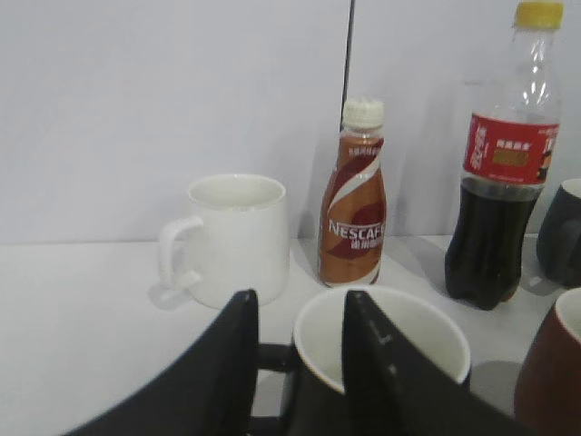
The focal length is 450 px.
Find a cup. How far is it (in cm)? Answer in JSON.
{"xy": [237, 224], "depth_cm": 33.5}
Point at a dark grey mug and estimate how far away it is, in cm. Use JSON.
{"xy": [559, 235], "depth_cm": 38.7}
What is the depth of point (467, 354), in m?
0.19
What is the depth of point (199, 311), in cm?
35.4
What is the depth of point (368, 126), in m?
0.35
